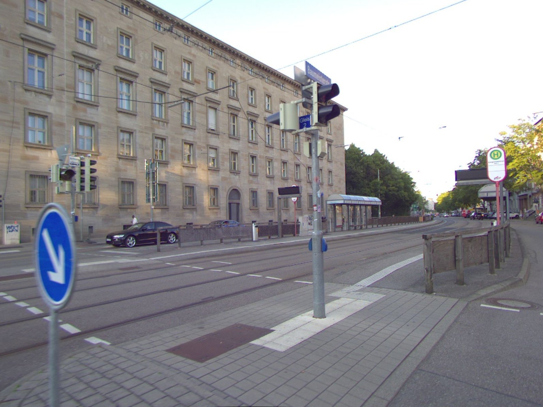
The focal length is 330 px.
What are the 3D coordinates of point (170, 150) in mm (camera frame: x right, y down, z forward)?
(-9789, -4925, 31830)

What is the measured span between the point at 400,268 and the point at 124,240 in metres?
15.8

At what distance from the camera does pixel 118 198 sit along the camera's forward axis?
90.2 feet

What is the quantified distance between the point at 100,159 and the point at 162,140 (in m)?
6.50

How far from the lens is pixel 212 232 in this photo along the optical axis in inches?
696

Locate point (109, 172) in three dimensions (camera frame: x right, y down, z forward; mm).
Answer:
(-13419, -2512, 26986)

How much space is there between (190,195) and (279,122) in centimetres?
3040

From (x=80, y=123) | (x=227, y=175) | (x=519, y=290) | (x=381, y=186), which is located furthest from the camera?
(x=381, y=186)

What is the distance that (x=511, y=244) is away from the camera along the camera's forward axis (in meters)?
14.6

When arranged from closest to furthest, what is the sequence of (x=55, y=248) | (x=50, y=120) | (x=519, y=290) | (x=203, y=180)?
1. (x=55, y=248)
2. (x=519, y=290)
3. (x=50, y=120)
4. (x=203, y=180)

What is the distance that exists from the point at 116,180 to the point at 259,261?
20.9 m

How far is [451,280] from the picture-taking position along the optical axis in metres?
7.28

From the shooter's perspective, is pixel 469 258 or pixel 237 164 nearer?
pixel 469 258

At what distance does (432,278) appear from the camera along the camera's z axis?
753 cm

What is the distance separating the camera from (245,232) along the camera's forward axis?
1983cm

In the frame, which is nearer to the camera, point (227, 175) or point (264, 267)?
point (264, 267)

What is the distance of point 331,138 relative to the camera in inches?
2308

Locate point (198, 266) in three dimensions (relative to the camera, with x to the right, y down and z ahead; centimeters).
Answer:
(-227, 188, 1027)

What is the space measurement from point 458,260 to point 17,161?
85.5 ft

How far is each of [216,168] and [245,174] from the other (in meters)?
4.83

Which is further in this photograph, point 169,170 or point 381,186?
point 381,186

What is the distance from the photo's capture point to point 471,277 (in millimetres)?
7559

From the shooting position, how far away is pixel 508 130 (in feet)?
159
